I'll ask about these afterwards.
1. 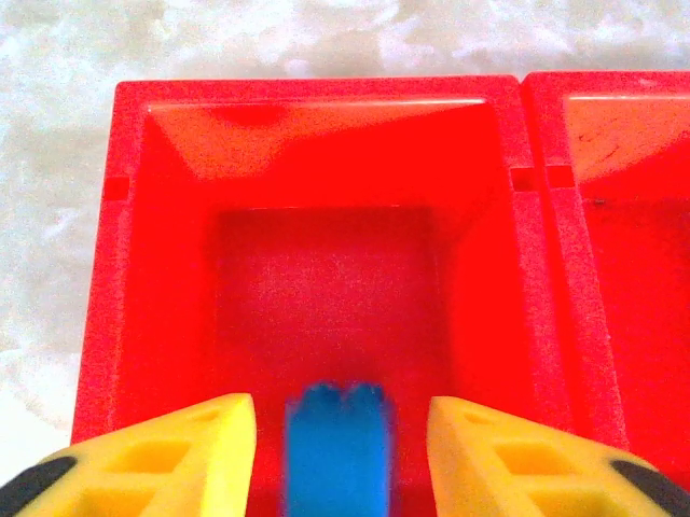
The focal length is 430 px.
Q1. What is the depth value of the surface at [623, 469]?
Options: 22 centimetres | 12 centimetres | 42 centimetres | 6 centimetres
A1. 6 centimetres

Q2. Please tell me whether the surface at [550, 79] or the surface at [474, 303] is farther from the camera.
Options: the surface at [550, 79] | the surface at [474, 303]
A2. the surface at [474, 303]

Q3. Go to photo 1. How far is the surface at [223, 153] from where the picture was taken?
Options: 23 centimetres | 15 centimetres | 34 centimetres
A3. 15 centimetres

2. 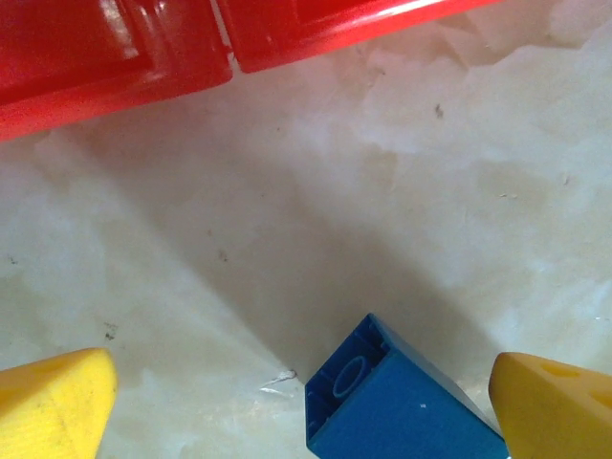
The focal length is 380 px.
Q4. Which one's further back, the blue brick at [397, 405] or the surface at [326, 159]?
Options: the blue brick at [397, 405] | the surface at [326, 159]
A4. the surface at [326, 159]

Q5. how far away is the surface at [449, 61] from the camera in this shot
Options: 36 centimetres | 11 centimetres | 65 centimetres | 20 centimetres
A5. 11 centimetres

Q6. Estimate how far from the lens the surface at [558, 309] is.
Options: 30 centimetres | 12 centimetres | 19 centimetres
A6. 12 centimetres

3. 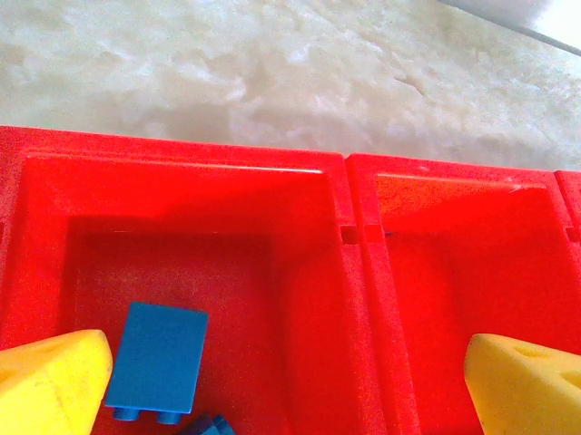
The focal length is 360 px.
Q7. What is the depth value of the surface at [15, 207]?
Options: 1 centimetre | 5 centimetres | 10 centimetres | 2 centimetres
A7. 10 centimetres

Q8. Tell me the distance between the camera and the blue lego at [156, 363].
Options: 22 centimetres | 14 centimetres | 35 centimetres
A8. 14 centimetres

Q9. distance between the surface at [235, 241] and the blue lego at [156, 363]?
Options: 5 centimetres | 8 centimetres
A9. 8 centimetres

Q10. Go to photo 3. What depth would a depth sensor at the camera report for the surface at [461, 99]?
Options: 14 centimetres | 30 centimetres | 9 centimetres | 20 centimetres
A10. 30 centimetres

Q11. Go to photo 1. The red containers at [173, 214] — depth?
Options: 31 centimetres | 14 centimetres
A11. 14 centimetres

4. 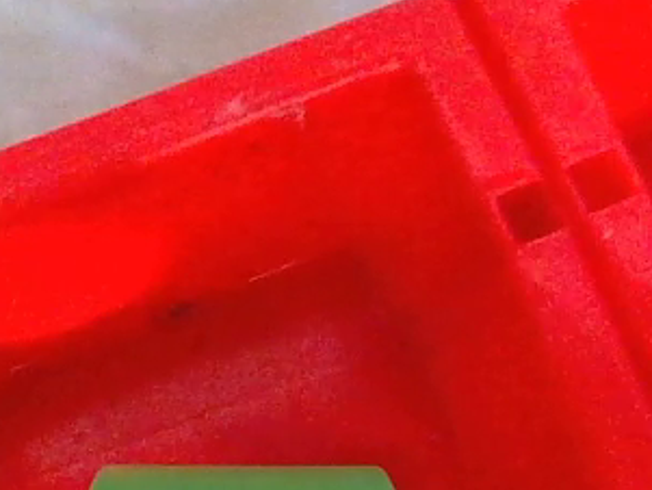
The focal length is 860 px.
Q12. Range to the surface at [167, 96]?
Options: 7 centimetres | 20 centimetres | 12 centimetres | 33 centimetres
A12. 12 centimetres

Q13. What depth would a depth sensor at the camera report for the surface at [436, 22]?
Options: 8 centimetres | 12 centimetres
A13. 12 centimetres

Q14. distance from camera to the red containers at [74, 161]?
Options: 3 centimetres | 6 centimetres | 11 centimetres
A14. 11 centimetres

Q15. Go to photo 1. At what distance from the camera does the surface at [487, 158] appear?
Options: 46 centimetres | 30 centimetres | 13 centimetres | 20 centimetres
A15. 13 centimetres

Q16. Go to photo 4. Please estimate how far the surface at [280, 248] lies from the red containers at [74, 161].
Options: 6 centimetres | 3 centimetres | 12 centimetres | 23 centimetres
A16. 6 centimetres

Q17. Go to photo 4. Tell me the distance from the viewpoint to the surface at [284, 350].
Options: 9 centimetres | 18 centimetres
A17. 18 centimetres

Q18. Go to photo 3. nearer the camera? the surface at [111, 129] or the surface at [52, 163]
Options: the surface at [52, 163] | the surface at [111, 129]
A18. the surface at [52, 163]

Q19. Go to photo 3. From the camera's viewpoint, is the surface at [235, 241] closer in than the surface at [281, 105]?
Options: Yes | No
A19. Yes

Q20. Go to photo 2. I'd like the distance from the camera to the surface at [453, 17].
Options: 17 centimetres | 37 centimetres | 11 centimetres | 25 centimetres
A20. 11 centimetres

